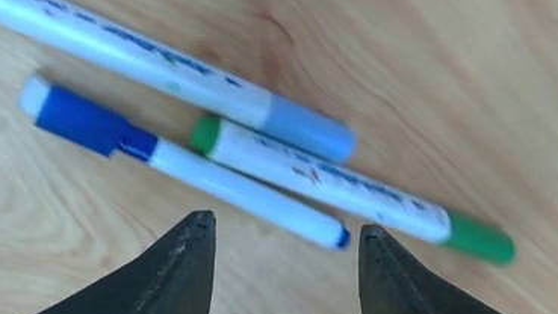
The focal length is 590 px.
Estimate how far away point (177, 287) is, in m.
0.102
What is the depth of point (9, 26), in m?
0.160
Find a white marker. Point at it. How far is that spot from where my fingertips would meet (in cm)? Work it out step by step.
Where the fingertips would meet: pixel (284, 234), depth ≈ 14.9 cm
White marker: pixel (58, 110), depth ≈ 16.2 cm
Ahead = object depth − fingertip depth = 16.2 − 14.9 = 1.3 cm
Right of the fingertips ≈ -6.2 cm
Down from the fingertips ≈ -3.2 cm
Straight-line distance = √(ahead² + right² + down²) = √(1.3² + (-6.2)² + (-3.2)²) = 7.1 cm
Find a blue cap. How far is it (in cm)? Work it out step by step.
Pixel: (294, 124)
Edges: (302, 148), (317, 113)
Size in pixels = √((317 − 302)² + (148 − 113)²) = 38 px
Physical size ≈ 1.2 cm
Depth = focal length × physical size ÷ size in pixels = 590 × 1.2 ÷ 38 = 18.6 cm
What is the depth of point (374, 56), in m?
0.194
